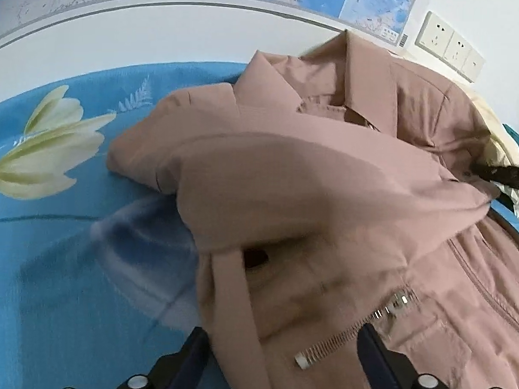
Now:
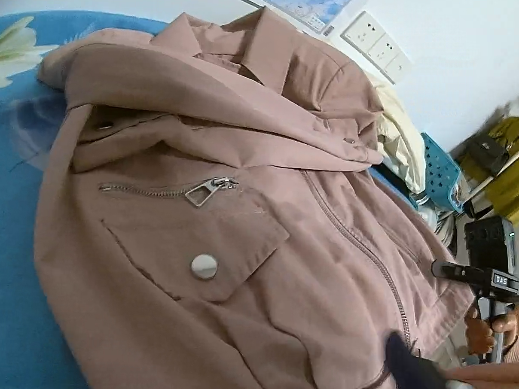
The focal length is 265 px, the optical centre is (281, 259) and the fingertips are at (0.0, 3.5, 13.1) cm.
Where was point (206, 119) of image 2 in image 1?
[368, 222]
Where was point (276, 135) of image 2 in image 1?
[428, 215]
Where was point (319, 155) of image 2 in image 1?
[460, 218]
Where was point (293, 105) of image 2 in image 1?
[417, 154]
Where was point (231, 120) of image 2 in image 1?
[391, 217]
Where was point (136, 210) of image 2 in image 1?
[342, 379]
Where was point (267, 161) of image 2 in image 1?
[427, 249]
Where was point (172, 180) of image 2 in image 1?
[352, 310]
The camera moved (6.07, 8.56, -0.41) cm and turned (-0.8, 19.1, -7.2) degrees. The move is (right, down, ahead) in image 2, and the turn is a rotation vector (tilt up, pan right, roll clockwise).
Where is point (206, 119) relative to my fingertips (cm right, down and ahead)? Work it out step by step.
Match in image 1: (368, 222)
Lens distortion: too large to triangulate
Depth ~ 17.7 cm
Right of the camera ~ -5.7 cm
Down from the camera ~ -10.8 cm
From the fingertips = (right, down, depth) - fingertips = (-5.7, -10.8, 17.7) - (0.0, 3.5, 13.1) = (-5.7, -14.3, 4.6) cm
Between the fingers? no
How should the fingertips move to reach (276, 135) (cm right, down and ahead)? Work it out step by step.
Match in image 1: (428, 215)
Lens distortion: too large to triangulate
Depth ~ 22.8 cm
Right of the camera ~ -0.4 cm
Down from the camera ~ -11.6 cm
From the fingertips = (right, down, depth) - fingertips = (-0.4, -11.6, 22.8) - (0.0, 3.5, 13.1) = (-0.4, -15.1, 9.7) cm
Between the fingers? no
